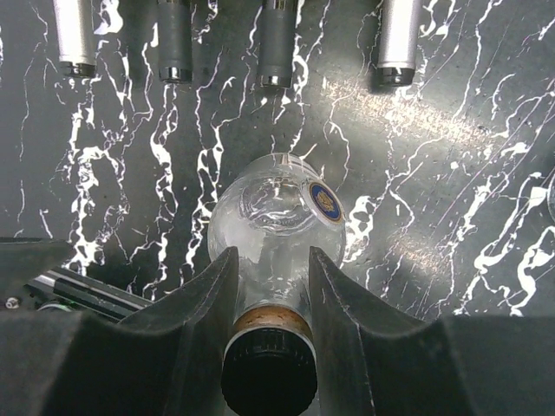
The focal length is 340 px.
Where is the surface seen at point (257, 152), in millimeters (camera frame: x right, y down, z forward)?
(-21, -59, 340)

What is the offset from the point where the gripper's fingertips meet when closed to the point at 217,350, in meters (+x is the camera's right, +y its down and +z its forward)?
(-0.015, 0.018, -0.057)

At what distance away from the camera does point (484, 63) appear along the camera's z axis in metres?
0.291

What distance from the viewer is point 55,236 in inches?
15.85

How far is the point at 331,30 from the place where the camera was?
30.4cm

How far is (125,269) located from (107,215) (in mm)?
66

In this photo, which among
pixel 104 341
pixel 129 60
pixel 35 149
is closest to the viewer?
pixel 104 341

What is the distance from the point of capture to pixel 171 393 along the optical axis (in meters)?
0.060

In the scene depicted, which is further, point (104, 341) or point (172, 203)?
point (172, 203)

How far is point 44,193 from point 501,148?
1.584 ft

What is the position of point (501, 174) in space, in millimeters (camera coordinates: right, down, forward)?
(206, -34, 310)

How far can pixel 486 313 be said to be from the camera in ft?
1.127

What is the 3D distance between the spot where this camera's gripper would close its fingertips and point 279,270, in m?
0.013

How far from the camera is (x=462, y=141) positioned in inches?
12.17

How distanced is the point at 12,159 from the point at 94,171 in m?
0.103

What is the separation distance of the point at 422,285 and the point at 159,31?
0.340 m

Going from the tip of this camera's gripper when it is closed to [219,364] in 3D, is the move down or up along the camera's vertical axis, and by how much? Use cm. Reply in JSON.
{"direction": "down", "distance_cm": 2.4}

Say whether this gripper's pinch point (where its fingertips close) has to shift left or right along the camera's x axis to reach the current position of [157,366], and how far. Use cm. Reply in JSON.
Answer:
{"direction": "left", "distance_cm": 1.7}

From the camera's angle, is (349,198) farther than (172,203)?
No

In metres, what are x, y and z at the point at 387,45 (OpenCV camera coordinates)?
(0.083, -0.126, 0.256)

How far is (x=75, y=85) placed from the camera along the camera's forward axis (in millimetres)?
353

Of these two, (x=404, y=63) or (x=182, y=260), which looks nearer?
(x=404, y=63)

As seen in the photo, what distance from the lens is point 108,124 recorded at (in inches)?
14.10

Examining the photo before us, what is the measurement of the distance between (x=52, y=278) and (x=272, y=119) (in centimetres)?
34.1

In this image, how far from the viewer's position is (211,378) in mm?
86

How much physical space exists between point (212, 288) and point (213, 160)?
268 mm

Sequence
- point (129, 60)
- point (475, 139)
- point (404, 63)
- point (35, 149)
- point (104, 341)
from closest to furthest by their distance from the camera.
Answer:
point (104, 341) < point (404, 63) < point (475, 139) < point (129, 60) < point (35, 149)
